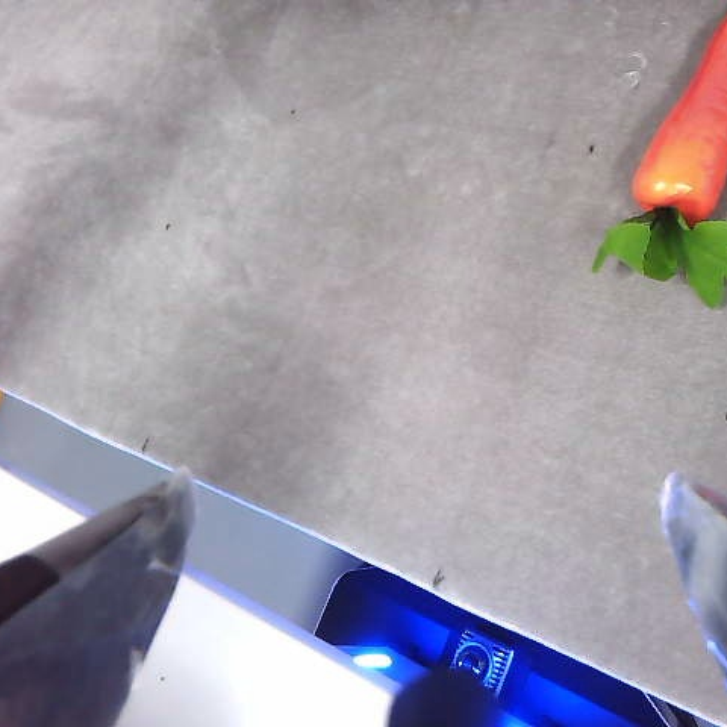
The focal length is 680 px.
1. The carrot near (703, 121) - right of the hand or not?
yes
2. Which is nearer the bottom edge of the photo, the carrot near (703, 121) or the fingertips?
the fingertips
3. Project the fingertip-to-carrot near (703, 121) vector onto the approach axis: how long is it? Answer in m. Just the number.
0.234
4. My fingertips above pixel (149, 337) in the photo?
no
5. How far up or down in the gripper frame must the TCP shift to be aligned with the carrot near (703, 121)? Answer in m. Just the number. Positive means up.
0.061
